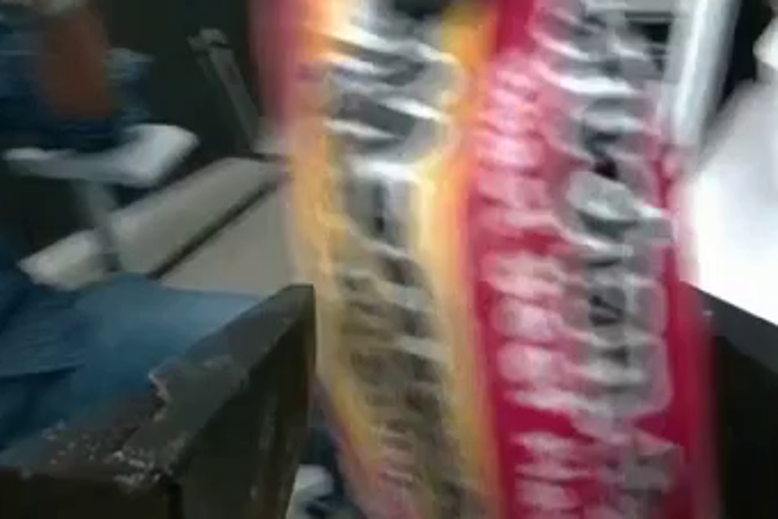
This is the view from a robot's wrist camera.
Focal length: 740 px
What vertical offset, in the gripper frame, lies between the orange-red Maruchan noodle packet at (488, 238) and the gripper's approach axis?
A: up 2.2 centimeters
B: down 2.2 centimeters
-> A: up 2.2 centimeters
What is the depth value of the orange-red Maruchan noodle packet at (488, 238)?
A: 15.4 centimeters
B: 8.0 centimeters
-> B: 8.0 centimeters
